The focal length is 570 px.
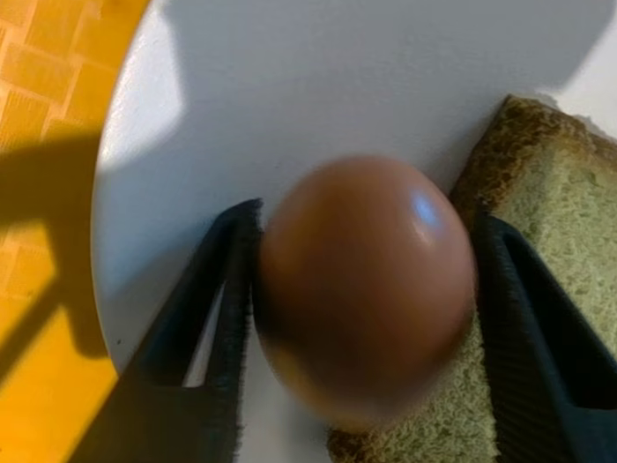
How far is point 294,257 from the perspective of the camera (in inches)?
3.85

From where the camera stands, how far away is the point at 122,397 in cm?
7.4

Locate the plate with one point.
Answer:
(360,50)

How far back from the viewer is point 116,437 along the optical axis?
0.069 m

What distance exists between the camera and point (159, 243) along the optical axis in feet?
0.364

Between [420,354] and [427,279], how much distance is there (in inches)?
0.52

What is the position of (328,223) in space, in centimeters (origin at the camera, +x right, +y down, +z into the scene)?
(0.3, -0.1, 9.6)

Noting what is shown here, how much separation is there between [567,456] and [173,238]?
7.8 cm

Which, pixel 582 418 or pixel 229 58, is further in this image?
pixel 229 58

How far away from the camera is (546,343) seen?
0.091 metres

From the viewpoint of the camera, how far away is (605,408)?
3.08 inches

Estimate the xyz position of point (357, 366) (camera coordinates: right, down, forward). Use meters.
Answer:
(0.008, 0.023, 0.095)

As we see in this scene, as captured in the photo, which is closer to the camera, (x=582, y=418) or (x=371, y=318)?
(x=582, y=418)

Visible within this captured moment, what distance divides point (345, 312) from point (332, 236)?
13mm

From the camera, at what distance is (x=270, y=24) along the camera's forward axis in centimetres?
10.3

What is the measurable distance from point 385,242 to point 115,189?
49 mm

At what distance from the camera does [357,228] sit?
0.095 m

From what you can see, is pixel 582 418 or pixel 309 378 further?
pixel 309 378
